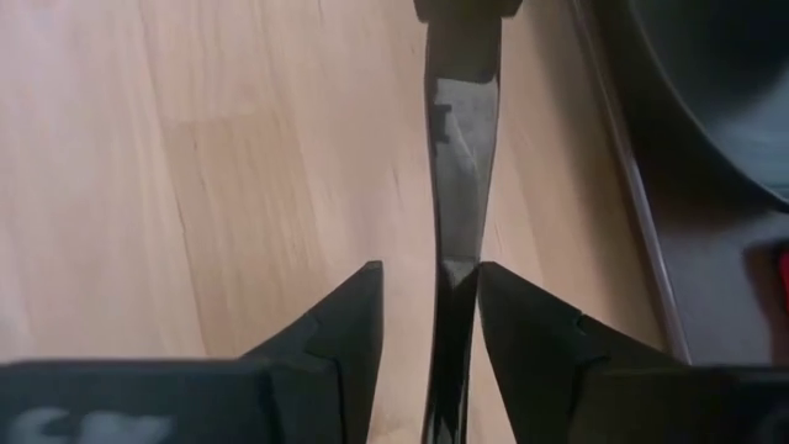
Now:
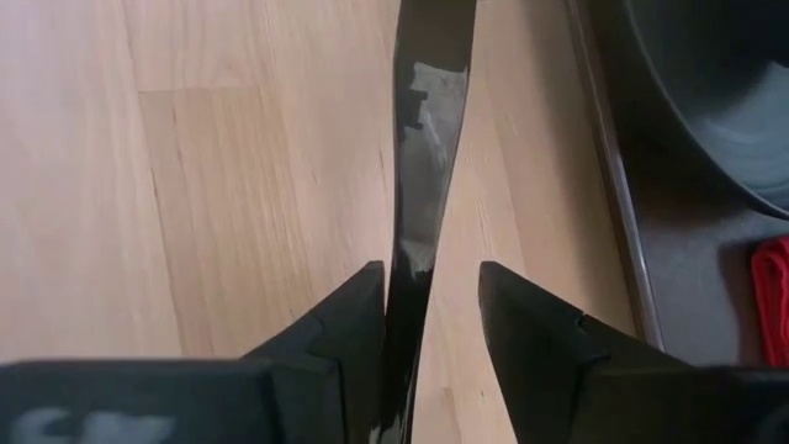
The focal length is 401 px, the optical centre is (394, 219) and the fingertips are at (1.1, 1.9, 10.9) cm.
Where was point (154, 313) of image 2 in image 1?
[179, 319]
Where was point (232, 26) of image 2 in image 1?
[247, 56]
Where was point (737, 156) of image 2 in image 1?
[757, 154]
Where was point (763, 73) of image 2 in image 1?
[779, 72]
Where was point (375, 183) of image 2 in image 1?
[390, 199]
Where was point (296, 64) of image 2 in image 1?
[310, 89]
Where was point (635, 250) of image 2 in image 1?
[654, 254]
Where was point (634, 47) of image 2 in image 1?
[643, 52]
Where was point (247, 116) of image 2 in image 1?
[264, 140]
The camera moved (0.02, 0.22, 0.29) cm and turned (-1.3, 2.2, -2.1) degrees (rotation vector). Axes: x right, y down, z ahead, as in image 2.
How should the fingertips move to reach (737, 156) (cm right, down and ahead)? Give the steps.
Same point in image 1: (757, 154)
Lens distortion: small
With the camera's turn undone = (757, 154) rotated by (1.3, -2.2, 2.1) degrees = (733, 160)
Parallax in x = 733 - 737 = -4 px, too small to triangulate
Depth ≈ 21.1 cm
Right of the camera ≈ 18.3 cm
Down from the camera ≈ -3.4 cm
From the fingertips = (right, down, depth) - fingertips = (18.3, -3.4, 21.1) - (1.1, 1.9, 10.9) = (17.2, -5.3, 10.2) cm
Between the fingers? no
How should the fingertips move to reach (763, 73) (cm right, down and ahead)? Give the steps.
Same point in image 1: (779, 72)
Lens distortion: small
With the camera's turn undone = (779, 72) rotated by (1.3, -2.2, 2.1) degrees = (758, 81)
Parallax in y = 81 - 73 = 8 px, too small to triangulate
Depth ≈ 23.3 cm
Right of the camera ≈ 21.7 cm
Down from the camera ≈ -8.6 cm
From the fingertips = (right, down, depth) - fingertips = (21.7, -8.6, 23.3) - (1.1, 1.9, 10.9) = (20.6, -10.5, 12.4) cm
Between the fingers? no
